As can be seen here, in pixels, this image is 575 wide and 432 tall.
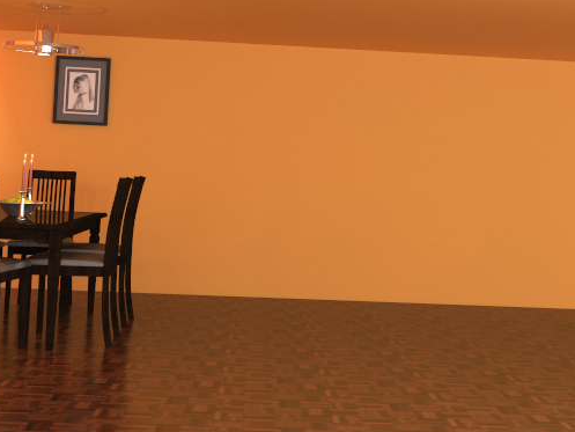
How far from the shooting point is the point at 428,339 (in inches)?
218

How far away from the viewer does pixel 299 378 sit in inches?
174

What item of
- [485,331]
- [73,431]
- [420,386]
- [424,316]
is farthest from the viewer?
[424,316]

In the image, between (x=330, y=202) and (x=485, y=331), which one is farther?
(x=330, y=202)

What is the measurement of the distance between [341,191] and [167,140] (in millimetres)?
1234

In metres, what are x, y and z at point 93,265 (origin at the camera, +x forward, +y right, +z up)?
(4.95, -0.92, -0.23)

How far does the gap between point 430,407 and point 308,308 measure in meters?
2.63

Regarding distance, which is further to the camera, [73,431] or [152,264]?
[152,264]

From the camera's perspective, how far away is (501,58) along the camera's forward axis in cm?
700

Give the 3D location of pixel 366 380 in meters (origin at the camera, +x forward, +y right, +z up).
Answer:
(4.43, 0.34, -0.69)

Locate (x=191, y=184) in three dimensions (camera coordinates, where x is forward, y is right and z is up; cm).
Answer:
(698, -65, 21)

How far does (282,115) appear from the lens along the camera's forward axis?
275 inches

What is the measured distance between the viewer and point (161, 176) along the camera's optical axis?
6974mm

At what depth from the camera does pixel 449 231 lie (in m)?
7.05

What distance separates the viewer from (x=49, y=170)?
248 inches

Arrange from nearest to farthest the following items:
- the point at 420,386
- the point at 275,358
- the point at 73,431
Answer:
the point at 73,431, the point at 420,386, the point at 275,358

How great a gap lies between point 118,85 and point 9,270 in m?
2.56

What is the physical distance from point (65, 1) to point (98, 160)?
1.68 m

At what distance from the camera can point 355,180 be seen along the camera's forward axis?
7.01 metres

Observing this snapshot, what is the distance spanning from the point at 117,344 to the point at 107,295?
0.25 metres

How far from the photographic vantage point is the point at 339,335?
558 cm

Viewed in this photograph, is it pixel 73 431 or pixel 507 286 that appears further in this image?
pixel 507 286

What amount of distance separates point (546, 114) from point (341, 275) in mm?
1805
